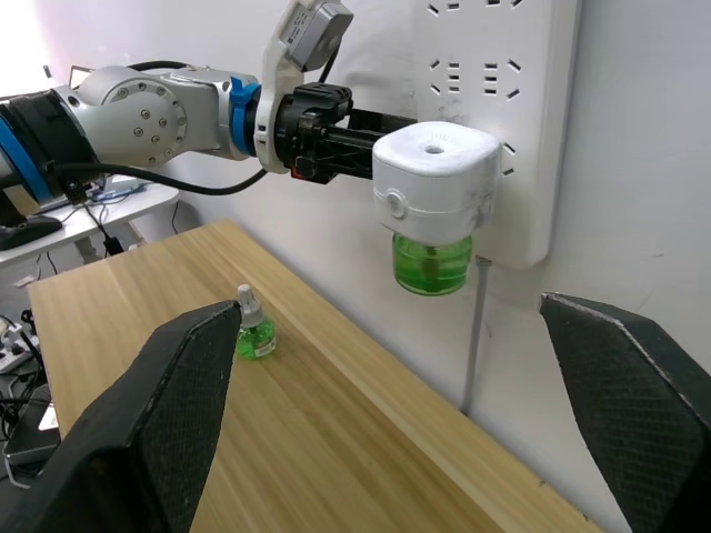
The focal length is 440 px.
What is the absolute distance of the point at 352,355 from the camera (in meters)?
0.437

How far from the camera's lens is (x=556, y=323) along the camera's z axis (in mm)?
96

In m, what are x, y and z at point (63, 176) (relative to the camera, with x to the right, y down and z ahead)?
(-0.170, -0.051, 0.247)

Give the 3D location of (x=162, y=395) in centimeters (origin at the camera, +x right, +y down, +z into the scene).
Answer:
(-2.9, 1.9, 6.3)

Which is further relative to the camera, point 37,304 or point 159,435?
point 37,304

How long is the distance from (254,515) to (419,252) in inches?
8.94

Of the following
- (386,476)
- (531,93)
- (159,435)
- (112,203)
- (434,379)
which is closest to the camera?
(159,435)

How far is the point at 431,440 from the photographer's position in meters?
0.352

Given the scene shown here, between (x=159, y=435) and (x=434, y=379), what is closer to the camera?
(x=159, y=435)

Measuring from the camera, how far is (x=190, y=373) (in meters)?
0.072

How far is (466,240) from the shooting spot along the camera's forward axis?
0.228 meters

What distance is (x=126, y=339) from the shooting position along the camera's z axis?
1.553 ft

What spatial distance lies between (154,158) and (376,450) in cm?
27.2

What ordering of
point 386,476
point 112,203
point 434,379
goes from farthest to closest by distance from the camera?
1. point 112,203
2. point 434,379
3. point 386,476

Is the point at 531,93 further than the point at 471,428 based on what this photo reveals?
No

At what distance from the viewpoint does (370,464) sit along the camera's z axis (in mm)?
335

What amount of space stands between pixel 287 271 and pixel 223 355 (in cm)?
49.3

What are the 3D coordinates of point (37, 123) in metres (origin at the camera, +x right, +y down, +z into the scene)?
(-0.177, -0.078, 0.236)

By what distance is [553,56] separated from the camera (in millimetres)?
192

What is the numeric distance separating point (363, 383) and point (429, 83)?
27.2 centimetres

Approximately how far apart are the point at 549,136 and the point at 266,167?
17.5 centimetres

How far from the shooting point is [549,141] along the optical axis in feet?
0.701

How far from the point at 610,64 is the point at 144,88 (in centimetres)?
25.8
